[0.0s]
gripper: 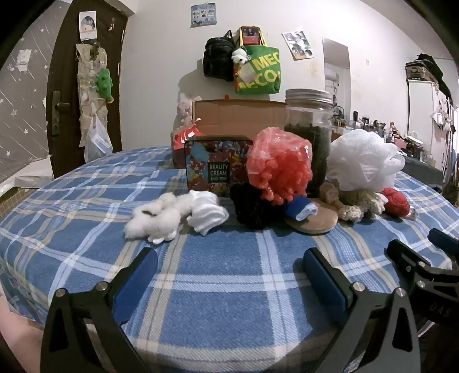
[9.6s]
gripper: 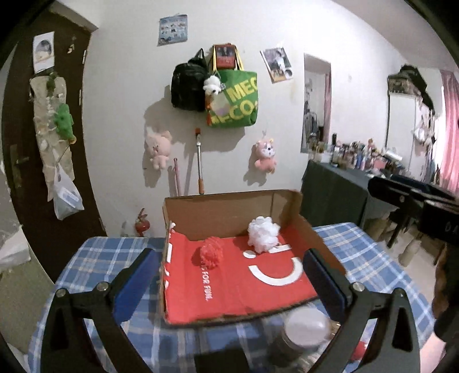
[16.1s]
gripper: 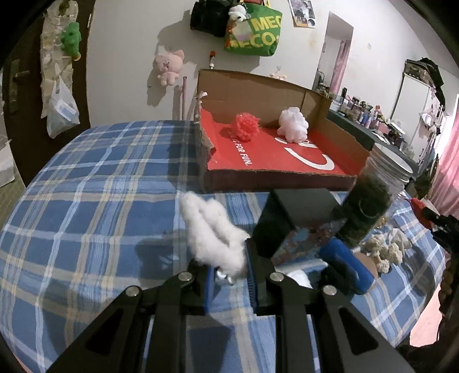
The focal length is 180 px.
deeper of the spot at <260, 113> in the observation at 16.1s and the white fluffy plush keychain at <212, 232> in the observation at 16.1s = the spot at <260, 113> in the observation at 16.1s
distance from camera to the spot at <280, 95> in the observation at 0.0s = 1167 millimetres
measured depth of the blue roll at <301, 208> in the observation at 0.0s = 129 millimetres
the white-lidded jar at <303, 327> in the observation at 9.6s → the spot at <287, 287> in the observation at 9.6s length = 196 millimetres
